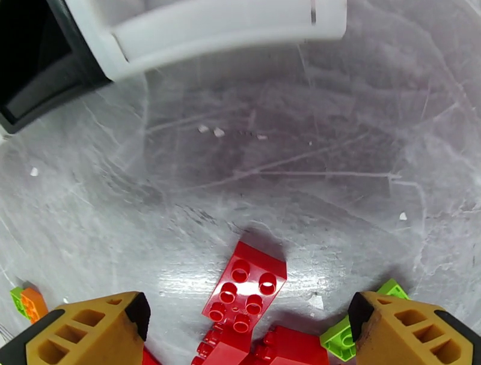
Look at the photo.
For the fingers to point straight at the white tray seen at (x=210, y=27), how much horizontal and vertical travel is needed?
Options: left: 18 mm, then down: 102 mm | left: 18 mm, then up: 102 mm
left: 18 mm, then up: 102 mm
Along the direction of approach, how far does the red lego seen at (x=245, y=287) lie ahead of the tips?
Options: 59 mm | 115 mm | 31 mm | 16 mm
31 mm
what sideways move puts the gripper in line with the red lego seen at (x=245, y=287)?
Left: 3 mm
How much reach is still needed along the approach axis to get level with the white tray seen at (x=210, y=27)?
Options: 57 mm | 24 mm | 37 mm
57 mm
